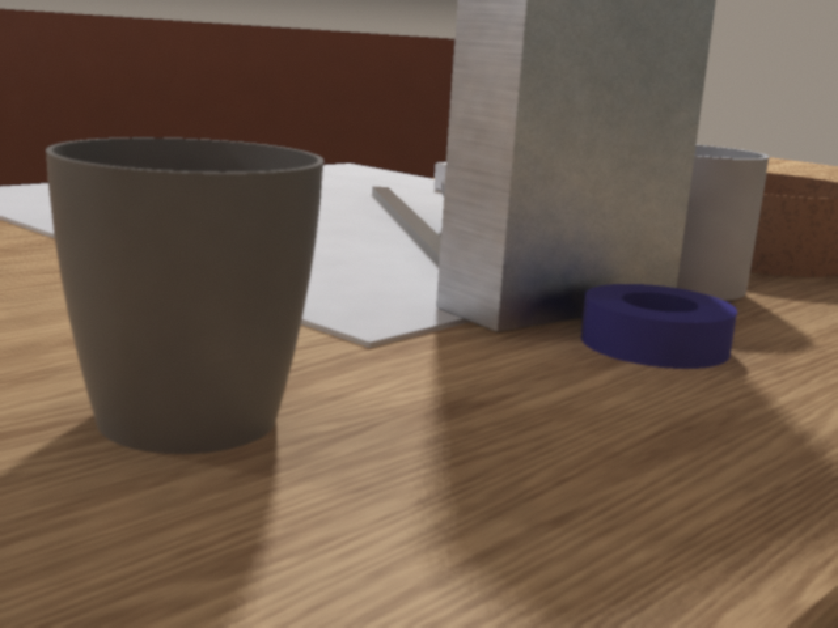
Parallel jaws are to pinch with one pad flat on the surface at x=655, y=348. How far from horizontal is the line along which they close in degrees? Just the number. 0
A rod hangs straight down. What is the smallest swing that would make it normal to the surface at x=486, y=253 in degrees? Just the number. 90
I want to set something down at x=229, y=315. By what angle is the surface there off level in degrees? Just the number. 81
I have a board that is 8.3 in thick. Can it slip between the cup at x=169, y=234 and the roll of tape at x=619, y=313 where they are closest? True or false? false
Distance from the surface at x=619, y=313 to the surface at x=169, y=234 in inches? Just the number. 7.9
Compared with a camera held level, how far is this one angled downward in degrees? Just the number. 15
